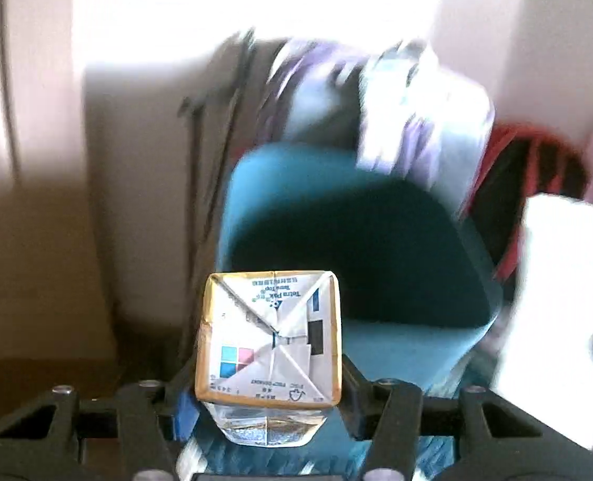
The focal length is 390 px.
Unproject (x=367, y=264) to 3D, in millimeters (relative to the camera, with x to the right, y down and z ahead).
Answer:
(86, 29, 474)

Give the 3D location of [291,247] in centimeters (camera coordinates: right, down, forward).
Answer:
(-0.6, 0.9, 46.6)

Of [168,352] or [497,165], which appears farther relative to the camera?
[168,352]

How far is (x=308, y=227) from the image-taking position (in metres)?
0.452

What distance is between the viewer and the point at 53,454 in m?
0.056

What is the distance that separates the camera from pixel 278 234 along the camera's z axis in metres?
0.451

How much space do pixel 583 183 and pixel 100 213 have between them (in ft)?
3.178

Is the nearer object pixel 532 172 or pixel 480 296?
pixel 480 296

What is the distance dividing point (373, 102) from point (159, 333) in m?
0.829

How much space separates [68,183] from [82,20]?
29.0 cm

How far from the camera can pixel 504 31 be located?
0.531 metres

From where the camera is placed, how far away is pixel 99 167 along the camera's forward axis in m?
0.688

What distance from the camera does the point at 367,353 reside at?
9.89 inches

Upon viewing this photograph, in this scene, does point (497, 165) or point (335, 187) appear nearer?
point (335, 187)

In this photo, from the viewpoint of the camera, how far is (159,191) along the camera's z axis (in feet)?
2.381

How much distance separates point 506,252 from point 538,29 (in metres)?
0.408

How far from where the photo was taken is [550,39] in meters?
0.525
